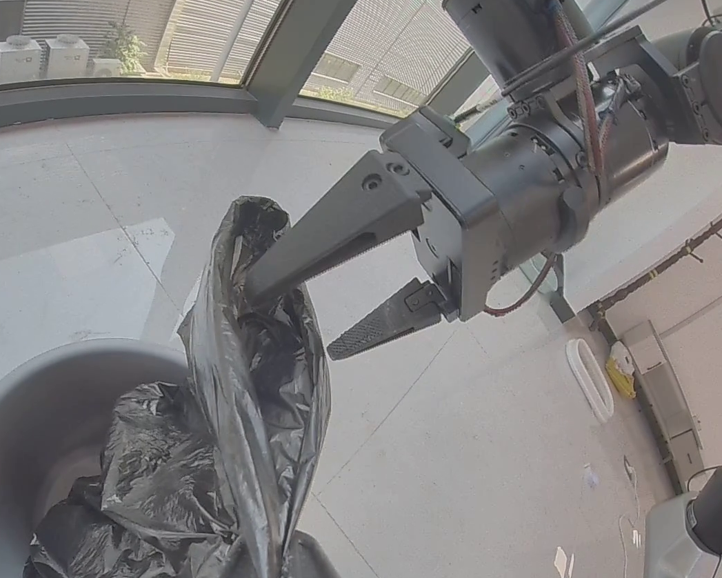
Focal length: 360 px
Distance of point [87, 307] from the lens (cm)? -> 44.2 cm
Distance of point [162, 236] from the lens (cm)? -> 62.2 cm
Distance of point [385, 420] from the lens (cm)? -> 70.4 cm
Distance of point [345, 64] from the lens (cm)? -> 139.0 cm
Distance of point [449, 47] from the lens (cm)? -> 180.0 cm
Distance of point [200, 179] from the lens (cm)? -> 79.9 cm
